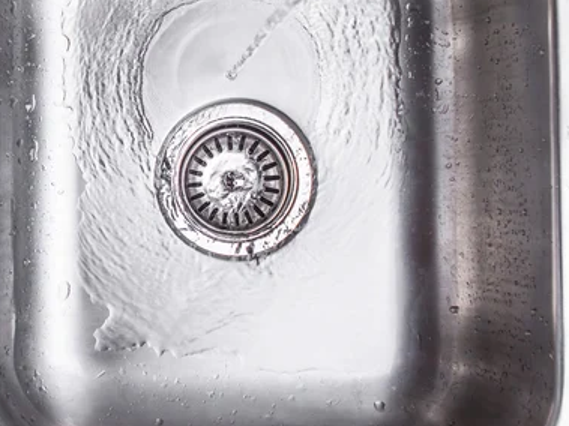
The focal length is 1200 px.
Query: Before the grasp: does the sink strainer fit within a 250 millimeters grip aperture? True or false?
Result: True.
Query: Give me the range from the camera to the sink strainer.
Result: The sink strainer has a depth from the camera of 849 millimeters.
